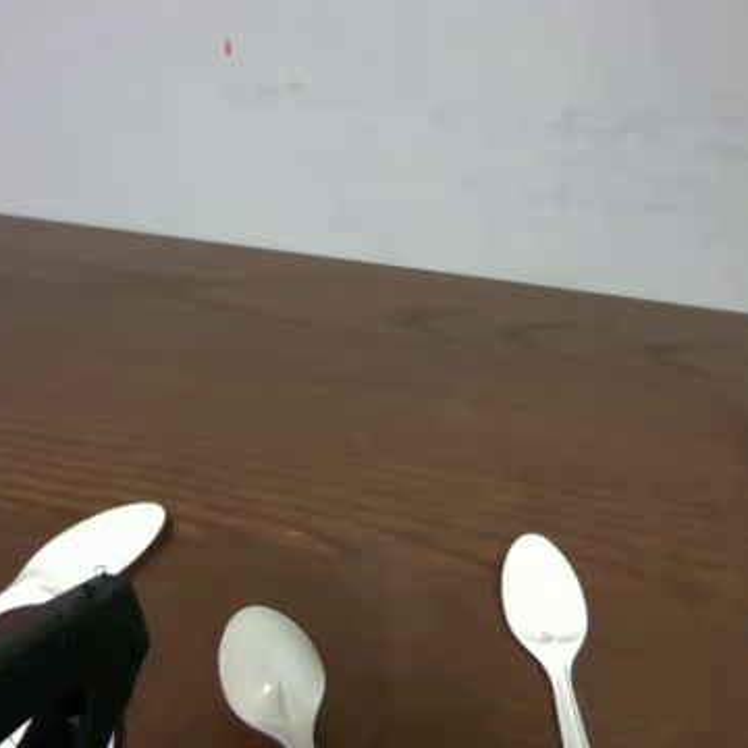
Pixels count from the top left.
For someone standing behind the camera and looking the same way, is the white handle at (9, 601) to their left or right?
Left
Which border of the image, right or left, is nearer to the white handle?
Left
